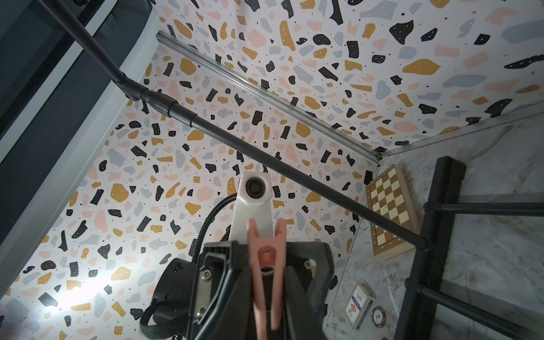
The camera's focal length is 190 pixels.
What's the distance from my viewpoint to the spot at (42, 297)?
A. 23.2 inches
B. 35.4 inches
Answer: A
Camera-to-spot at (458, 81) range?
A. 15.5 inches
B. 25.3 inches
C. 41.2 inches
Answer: A
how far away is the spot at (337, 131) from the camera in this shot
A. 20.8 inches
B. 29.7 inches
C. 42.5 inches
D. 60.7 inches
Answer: B
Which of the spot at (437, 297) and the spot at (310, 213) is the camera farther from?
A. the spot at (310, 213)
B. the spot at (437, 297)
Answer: A
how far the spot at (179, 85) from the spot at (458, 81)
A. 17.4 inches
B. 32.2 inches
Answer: B
